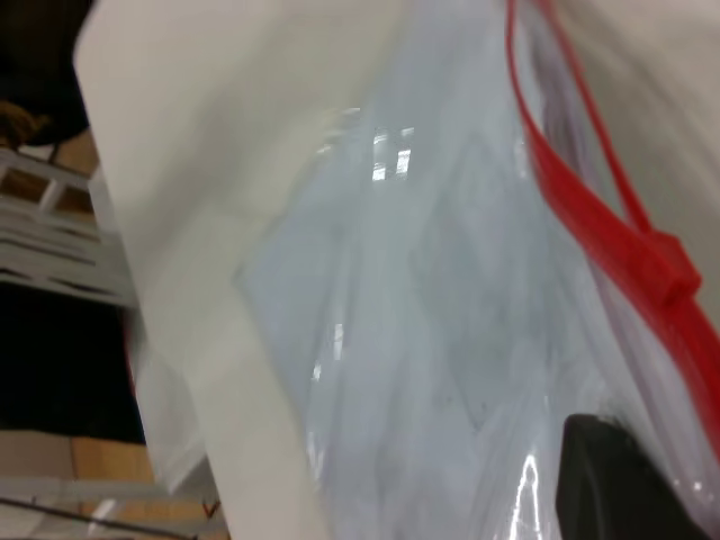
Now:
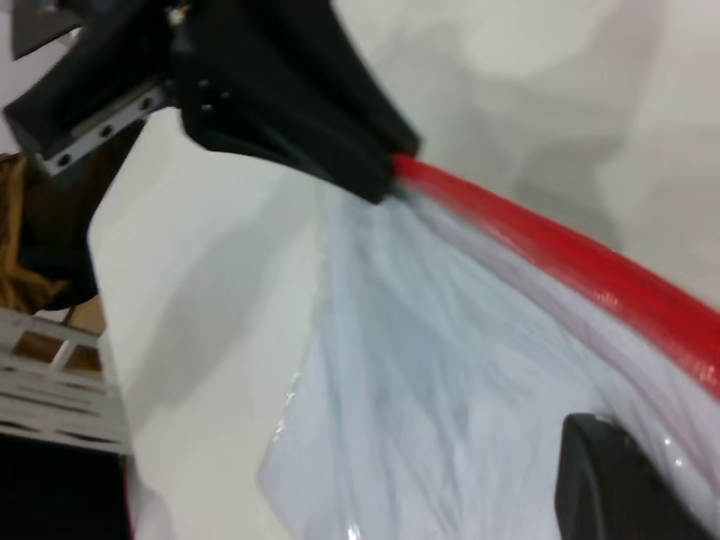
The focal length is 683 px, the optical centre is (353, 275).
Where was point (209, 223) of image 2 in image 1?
[231, 54]
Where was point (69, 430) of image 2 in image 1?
[62, 278]
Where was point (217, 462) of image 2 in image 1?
[247, 345]
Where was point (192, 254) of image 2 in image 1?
[210, 93]
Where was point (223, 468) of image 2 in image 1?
[254, 352]
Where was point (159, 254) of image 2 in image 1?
[167, 91]
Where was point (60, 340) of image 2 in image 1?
[46, 179]
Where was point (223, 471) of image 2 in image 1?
[255, 356]
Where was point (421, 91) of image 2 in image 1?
out of view
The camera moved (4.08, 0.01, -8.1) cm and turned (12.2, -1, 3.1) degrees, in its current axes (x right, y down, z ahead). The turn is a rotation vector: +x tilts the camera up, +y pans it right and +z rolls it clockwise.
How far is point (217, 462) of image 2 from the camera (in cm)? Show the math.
Match in image 1: (247, 345)
Lens distortion: small
Without the rotation = (247, 345) rotated by (-12.2, 1, -3.1) degrees = (263, 503)
Shift in x = 263 - 217 = 46 px
Pixels from centre = 263 - 353 = -90 px
Depth = (focal length * move right - pixels from centre * move ahead) / shift = (683 * 4.08 - (-90) * (-8.1)) / 46 = (2786.64 - 729) / 46 = 2057.64 / 46 = 44.7 cm
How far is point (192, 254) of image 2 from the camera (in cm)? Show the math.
Match in image 1: (210, 93)
Lens distortion: small
Without the rotation = (210, 93) rotated by (-12.2, 1, -3.1) degrees = (221, 250)
Shift in x = 221 - 192 = 29 px
Pixels from centre = 221 - 353 = -132 px
Depth = (focal length * move right - pixels from centre * move ahead) / shift = (683 * 4.08 - (-132) * (-8.1)) / 29 = (2786.64 - 1069.2) / 29 = 1717.44 / 29 = 59.2 cm
